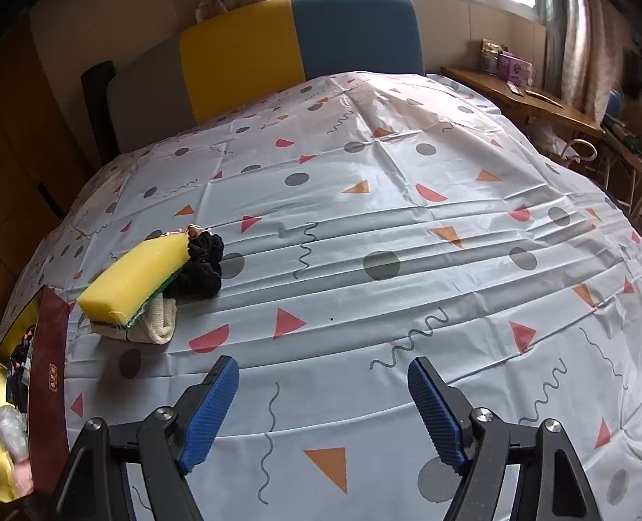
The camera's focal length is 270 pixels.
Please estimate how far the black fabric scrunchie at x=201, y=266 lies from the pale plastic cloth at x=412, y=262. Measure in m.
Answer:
They're about 0.173 meters apart.
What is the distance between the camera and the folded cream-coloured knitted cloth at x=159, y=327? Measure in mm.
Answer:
Close to 183 millimeters.
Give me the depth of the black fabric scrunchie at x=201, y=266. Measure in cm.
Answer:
Looks like 20.3 centimeters.
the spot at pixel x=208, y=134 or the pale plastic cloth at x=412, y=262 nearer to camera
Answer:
The pale plastic cloth at x=412, y=262 is closer to the camera.
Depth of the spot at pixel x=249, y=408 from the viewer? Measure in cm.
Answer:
The camera is 15.5 centimeters from the spot at pixel x=249, y=408.
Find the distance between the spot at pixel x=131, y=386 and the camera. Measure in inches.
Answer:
I'd say 6.6 inches.
